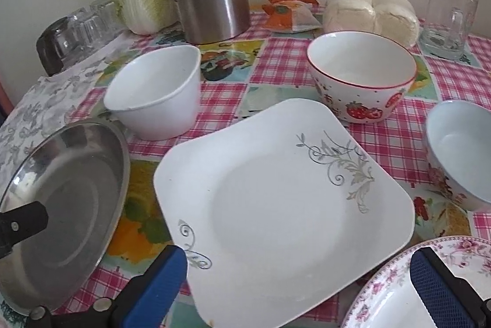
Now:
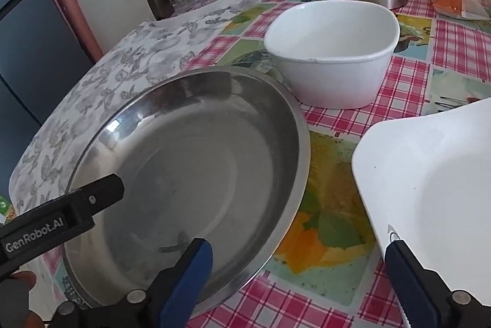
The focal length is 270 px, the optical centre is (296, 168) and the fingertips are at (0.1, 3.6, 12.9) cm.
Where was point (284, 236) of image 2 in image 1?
[109, 244]
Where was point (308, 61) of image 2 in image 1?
[125, 110]
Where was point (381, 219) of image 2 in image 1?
[175, 220]
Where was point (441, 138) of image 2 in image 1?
[234, 145]
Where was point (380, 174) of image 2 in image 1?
[176, 185]
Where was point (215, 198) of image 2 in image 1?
[85, 222]
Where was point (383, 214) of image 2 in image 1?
[178, 216]
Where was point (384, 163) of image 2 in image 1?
[181, 175]
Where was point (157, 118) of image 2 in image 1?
[48, 167]
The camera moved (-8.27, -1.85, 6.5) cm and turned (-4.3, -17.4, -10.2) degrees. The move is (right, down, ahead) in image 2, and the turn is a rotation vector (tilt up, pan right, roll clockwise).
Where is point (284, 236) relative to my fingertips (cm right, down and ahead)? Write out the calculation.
In image 1: (109, 244)
Lens distortion: too large to triangulate
Depth ≈ 13.7 cm
Right of the camera = (x − centre x) × depth ÷ focal length = (284 − 296) × 13.7 ÷ 270 = -0.6 cm
Down from the camera = (y − centre y) × depth ÷ focal length = (236 − 168) × 13.7 ÷ 270 = 3.5 cm
From the fingertips = (right, down, depth) − fingertips = (-0.6, 3.5, 13.7) − (0.1, 3.6, 12.9) = (-0.7, -0.1, 0.8) cm
Is that point where the fingertips would close? maybe
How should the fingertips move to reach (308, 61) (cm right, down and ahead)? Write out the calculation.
In image 1: (125, 110)
Lens distortion: too large to triangulate
Depth ≈ 17.5 cm
Right of the camera ≈ 0.8 cm
Down from the camera ≈ -7.3 cm
From the fingertips = (right, down, depth) − fingertips = (0.8, -7.3, 17.5) − (0.1, 3.6, 12.9) = (0.7, -10.9, 4.6) cm
Is that point where the fingertips would close? no
